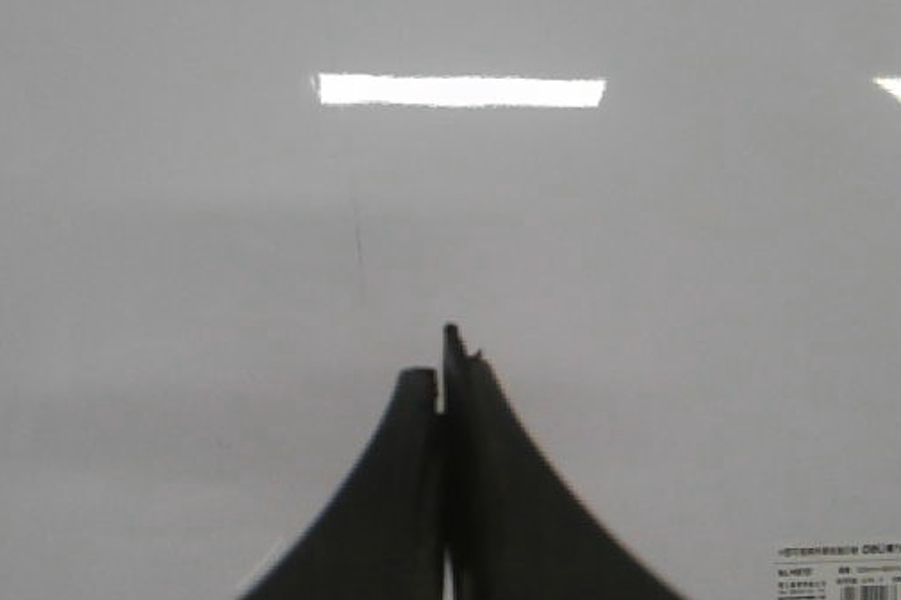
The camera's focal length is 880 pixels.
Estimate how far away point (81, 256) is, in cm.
33.9
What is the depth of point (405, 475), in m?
0.085
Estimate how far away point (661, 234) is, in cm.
33.8
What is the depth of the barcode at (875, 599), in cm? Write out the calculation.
True span ≈ 1.7 cm
Opposite edges: (841, 599), (896, 599)
Apparent span = 896 − 841 = 55 px
Distance = focal length × true span ÷ apparent span = 880 × 1.7 ÷ 55 = 27.2 cm
